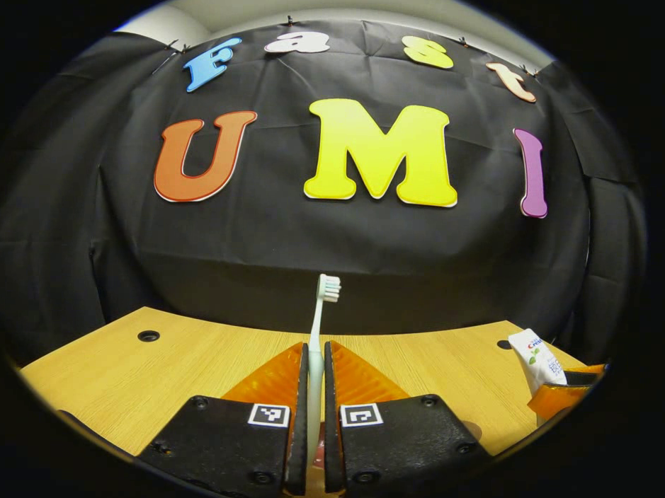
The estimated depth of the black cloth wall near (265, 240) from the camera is 45.5 centimeters.
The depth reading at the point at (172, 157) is 43.5 centimeters.
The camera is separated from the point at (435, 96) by 42.7 centimeters.
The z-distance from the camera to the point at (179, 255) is 44.2 centimeters.
